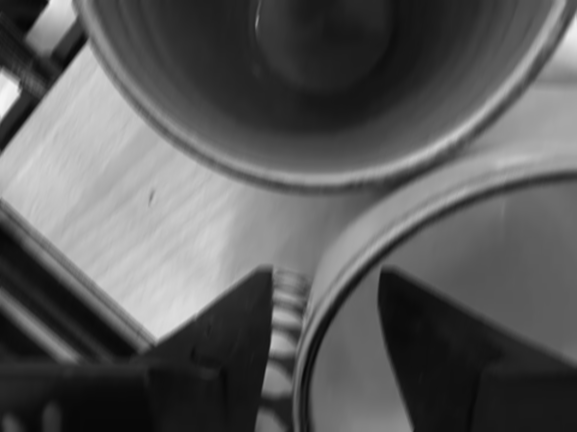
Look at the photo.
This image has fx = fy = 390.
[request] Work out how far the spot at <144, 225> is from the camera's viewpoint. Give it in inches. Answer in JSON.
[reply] {"estimate_in": 7.6}
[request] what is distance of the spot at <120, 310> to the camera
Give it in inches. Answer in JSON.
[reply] {"estimate_in": 8.3}
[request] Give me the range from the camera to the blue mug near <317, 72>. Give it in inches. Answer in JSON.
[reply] {"estimate_in": 6.4}
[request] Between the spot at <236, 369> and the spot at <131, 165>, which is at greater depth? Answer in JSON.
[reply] {"estimate": "spot at <131, 165>"}
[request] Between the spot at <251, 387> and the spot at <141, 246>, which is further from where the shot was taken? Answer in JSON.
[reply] {"estimate": "spot at <141, 246>"}
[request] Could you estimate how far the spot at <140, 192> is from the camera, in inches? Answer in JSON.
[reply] {"estimate_in": 7.4}
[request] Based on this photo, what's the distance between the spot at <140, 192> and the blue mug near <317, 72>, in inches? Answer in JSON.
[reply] {"estimate_in": 3.9}
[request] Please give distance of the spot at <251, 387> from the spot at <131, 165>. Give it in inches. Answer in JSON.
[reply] {"estimate_in": 5.6}
